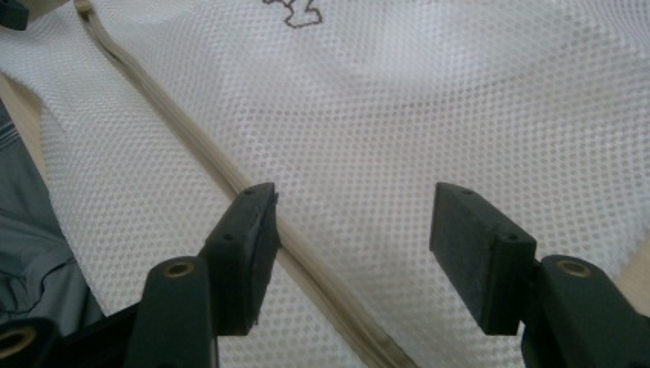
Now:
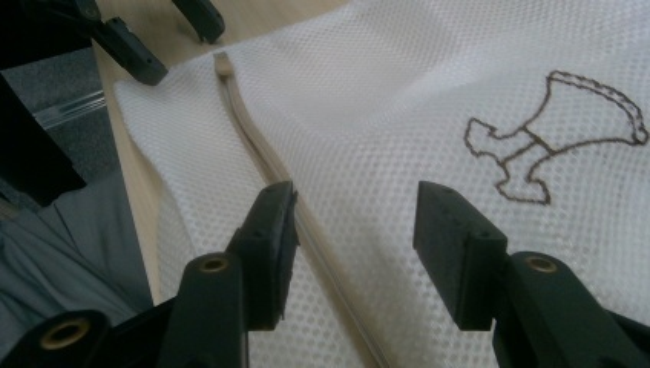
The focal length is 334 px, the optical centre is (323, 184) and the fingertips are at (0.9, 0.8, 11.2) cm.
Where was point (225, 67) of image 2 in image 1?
[83, 3]
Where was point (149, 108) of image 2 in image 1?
[18, 49]
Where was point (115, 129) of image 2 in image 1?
out of view
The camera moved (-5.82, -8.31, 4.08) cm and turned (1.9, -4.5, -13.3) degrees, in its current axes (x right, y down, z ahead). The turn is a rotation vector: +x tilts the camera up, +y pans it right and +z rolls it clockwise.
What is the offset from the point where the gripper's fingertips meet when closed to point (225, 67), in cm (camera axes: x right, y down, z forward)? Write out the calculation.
Match in image 1: (83, 3)
Lens distortion: small
Without the rotation = (83, 3) rotated by (-1.9, 4.5, 13.3) degrees = (167, -19)
Disparity in y = -19 - 67 = -86 px
Pixels from centre = -19 - 184 = -203 px
Depth = (focal length * move down - pixels from centre * move ahead) / disparity = (334 * (-8.31) - (-203) * 4.08) / (-86) = (-2775.54 - (-828.24)) / (-86) = -1947.3 / (-86) = 22.6 cm
Right of the camera = (x - centre x) * depth / focal length = (225 - 323) * 22.6 / 334 = -6.6 cm
Down from the camera = (y - centre y) * depth / focal length = (67 - 184) * 22.6 / 334 = -7.9 cm
From the fingertips = (right, down, depth) - fingertips = (-6.6, -7.9, 22.6) - (0.9, 0.8, 11.2) = (-7.5, -8.7, 11.4) cm
Between the fingers? no
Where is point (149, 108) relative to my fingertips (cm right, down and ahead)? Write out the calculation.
Match in image 1: (18, 49)
Lens distortion: small
Without the rotation = (18, 49) rotated by (-1.9, 4.5, 13.3) degrees = (101, 11)
Disparity in y = 11 - 108 = -97 px
Pixels from centre = 11 - 184 = -173 px
Depth = (focal length * move down - pixels from centre * move ahead) / disparity = (334 * (-8.31) - (-173) * 4.08) / (-97) = (-2775.54 - (-705.84)) / (-97) = -2069.7 / (-97) = 21.3 cm
Right of the camera = (x - centre x) * depth / focal length = (149 - 323) * 21.3 / 334 = -11.1 cm
Down from the camera = (y - centre y) * depth / focal length = (108 - 184) * 21.3 / 334 = -4.8 cm
From the fingertips = (right, down, depth) - fingertips = (-11.1, -4.8, 21.3) - (0.9, 0.8, 11.2) = (-12.0, -5.6, 10.1) cm
Between the fingers? no
